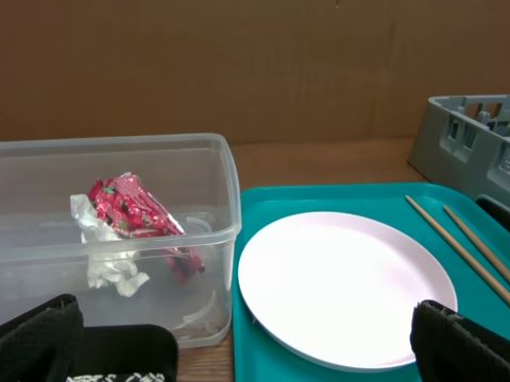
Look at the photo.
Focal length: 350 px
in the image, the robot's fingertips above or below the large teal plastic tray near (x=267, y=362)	Above.
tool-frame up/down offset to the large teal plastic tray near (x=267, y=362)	Down 15.4 cm.
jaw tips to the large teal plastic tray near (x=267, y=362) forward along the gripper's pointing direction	10.3 cm.
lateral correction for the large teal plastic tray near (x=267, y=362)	Right.
